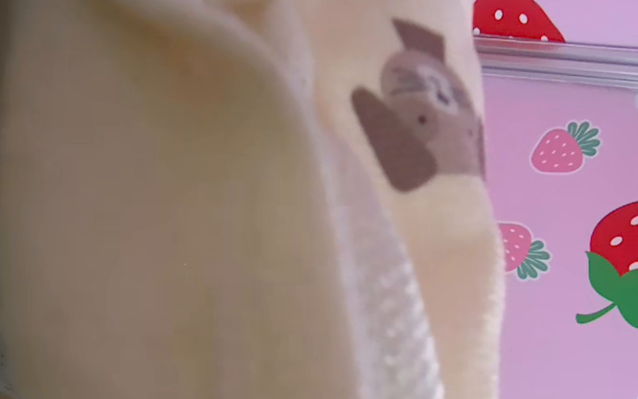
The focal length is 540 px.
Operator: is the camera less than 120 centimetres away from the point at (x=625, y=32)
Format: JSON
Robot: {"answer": true}
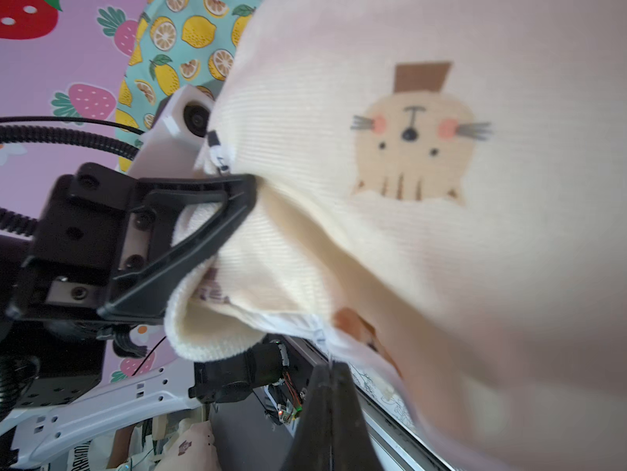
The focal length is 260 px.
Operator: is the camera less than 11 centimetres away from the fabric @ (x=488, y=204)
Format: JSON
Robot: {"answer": true}
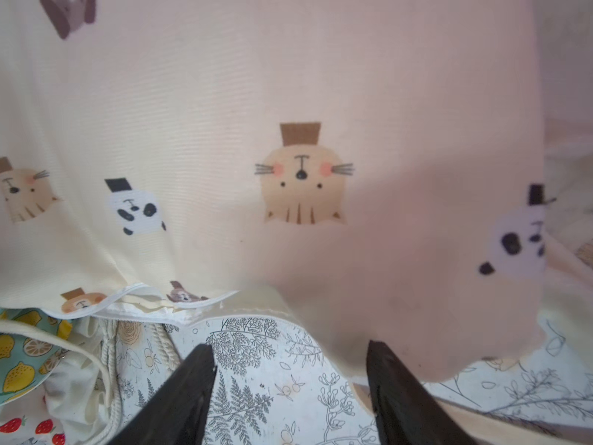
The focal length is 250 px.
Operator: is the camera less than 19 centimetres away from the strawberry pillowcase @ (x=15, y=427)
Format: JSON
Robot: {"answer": false}
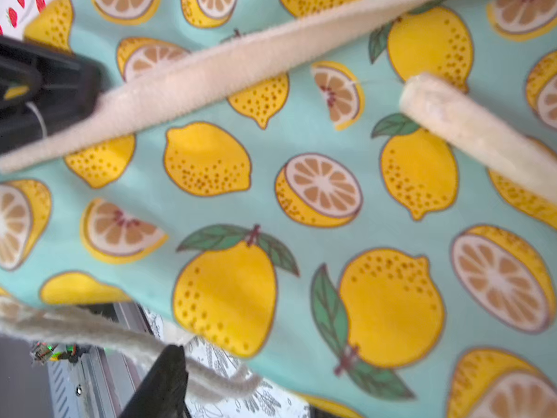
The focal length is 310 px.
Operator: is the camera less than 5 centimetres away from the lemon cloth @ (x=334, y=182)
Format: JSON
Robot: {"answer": false}
